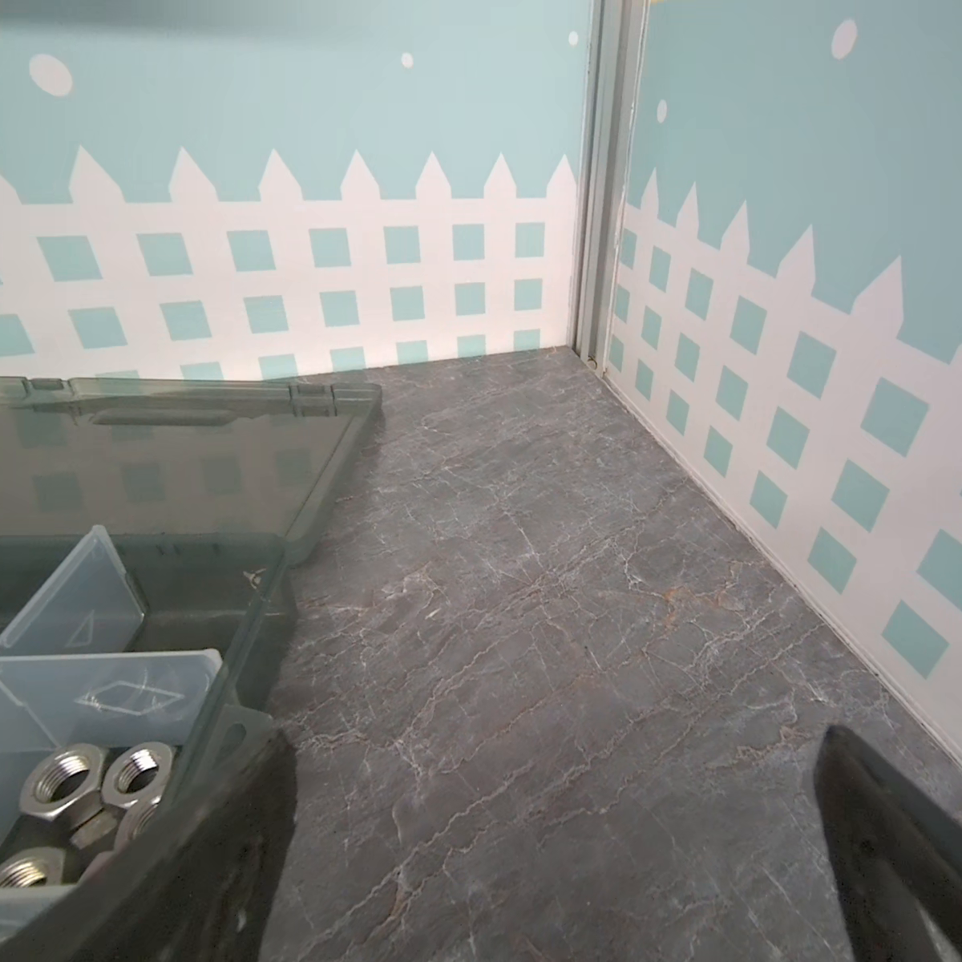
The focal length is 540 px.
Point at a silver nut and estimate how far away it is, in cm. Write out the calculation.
Location: (62, 790)
Edges: (24, 783), (100, 786)
Apparent size = sqrt((100 - 24)^2 + (786 - 783)^2) = 76 px
Physical size ≈ 2.6 cm
Depth = focal length * physical size / apparent size = 540 * 2.6 / 76 = 18.5 cm
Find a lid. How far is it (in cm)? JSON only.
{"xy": [3, 455], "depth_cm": 34.7}
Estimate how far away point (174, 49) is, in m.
0.367
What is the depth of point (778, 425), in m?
0.367
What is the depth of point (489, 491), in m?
0.358
